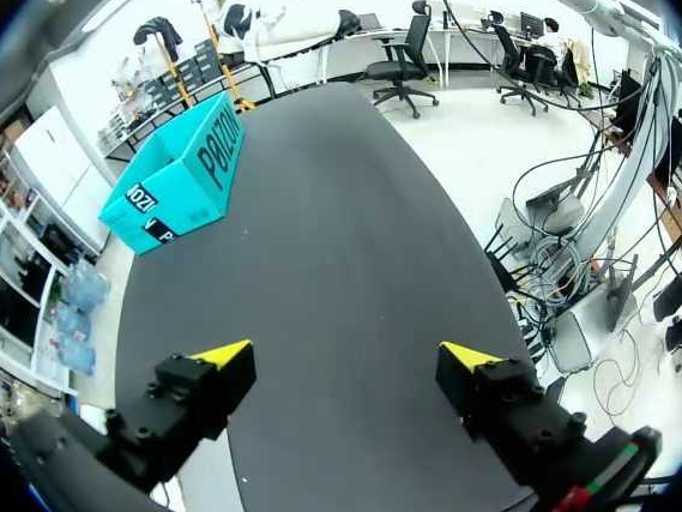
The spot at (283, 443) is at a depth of 23.3cm.
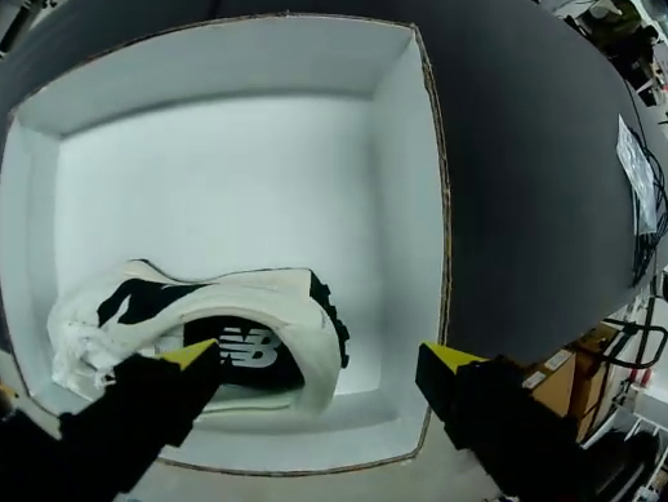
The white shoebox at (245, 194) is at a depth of 21.7cm.
